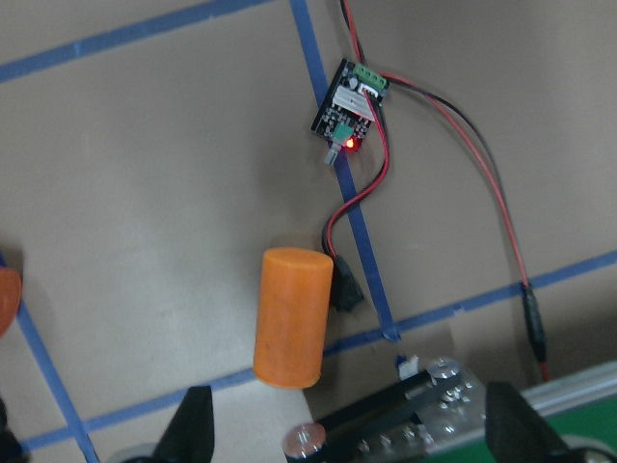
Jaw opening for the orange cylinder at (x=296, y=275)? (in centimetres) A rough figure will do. 4
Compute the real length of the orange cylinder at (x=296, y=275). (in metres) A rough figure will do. 0.09
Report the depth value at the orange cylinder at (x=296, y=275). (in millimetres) 273
